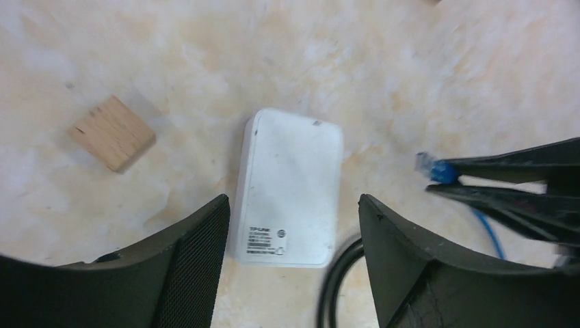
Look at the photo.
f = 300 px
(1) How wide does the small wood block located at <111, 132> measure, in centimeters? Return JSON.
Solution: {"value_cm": 3.1}
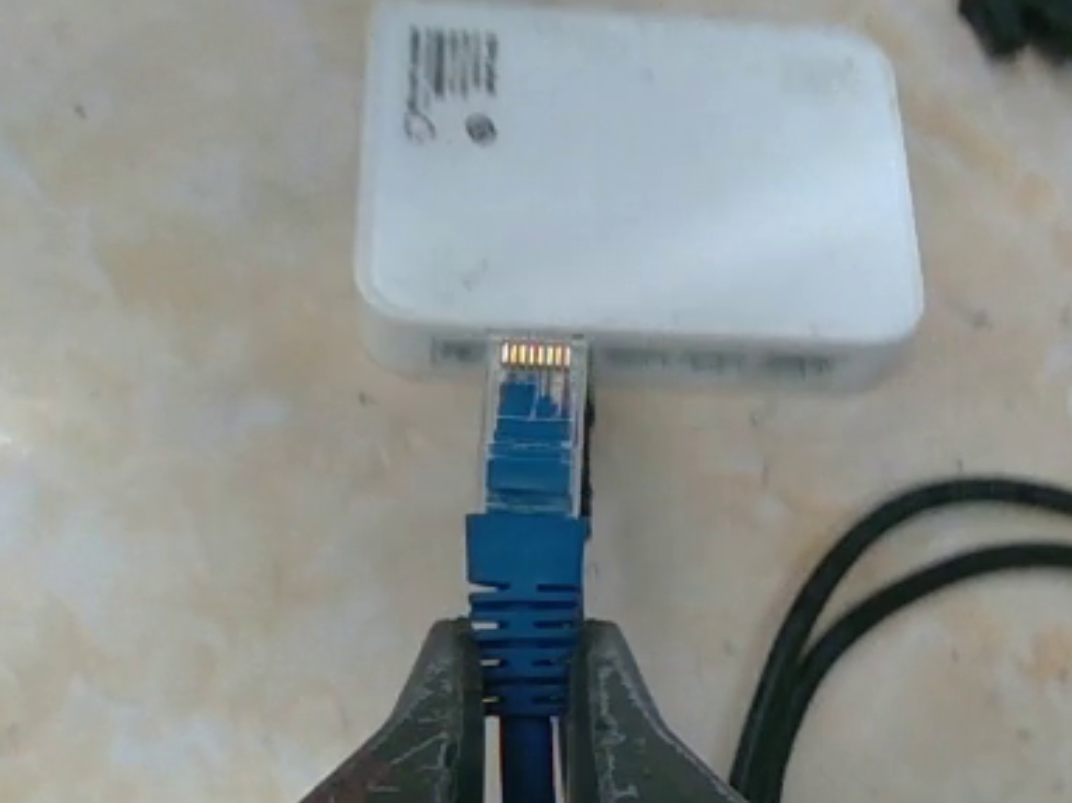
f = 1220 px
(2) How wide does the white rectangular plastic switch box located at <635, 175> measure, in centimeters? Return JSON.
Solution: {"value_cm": 7.1}
